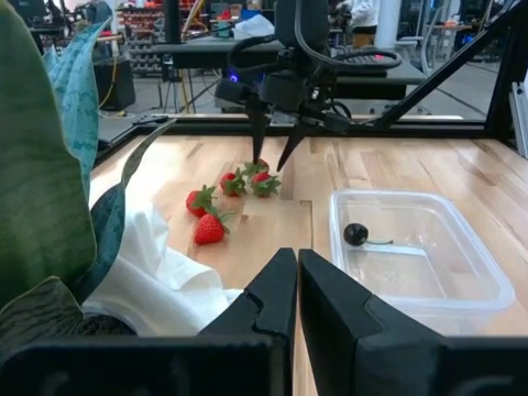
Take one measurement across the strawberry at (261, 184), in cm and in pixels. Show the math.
Physical size ≈ 4.2 cm
Opposite edges: (251, 184), (279, 184)
Size in the image = 279 - 251 = 28 px
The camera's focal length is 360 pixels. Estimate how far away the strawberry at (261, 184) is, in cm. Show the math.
Distance = focal length × physical size / size in the image = 360 × 4.2 / 28 = 54.0 cm
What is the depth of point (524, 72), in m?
0.654
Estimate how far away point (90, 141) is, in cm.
17.5
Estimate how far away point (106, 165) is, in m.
0.613
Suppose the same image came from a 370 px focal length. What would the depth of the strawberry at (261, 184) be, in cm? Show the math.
Distance = focal length × physical size / size in the image = 370 × 4.2 / 28 = 55.5 cm
